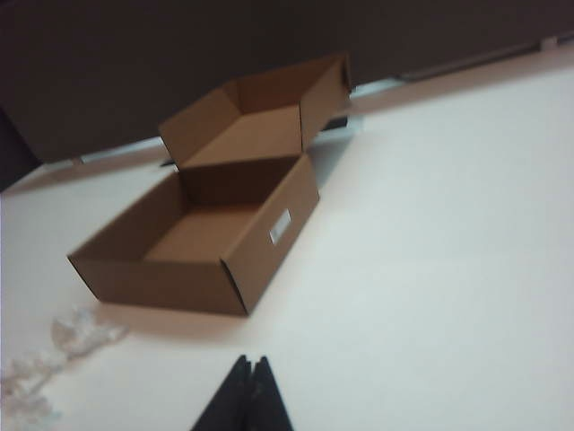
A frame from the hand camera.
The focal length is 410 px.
> Along the viewing direction, how far away is the box at (202, 242)? I need it in centimeters.
approximately 48.3 cm
> Is the box at (202, 242) sitting left or right of the fingertips?
left
> How far away does the small white label at (282, 224) sit from the point where this was shot? I need it in centimeters.
approximately 40.3 cm
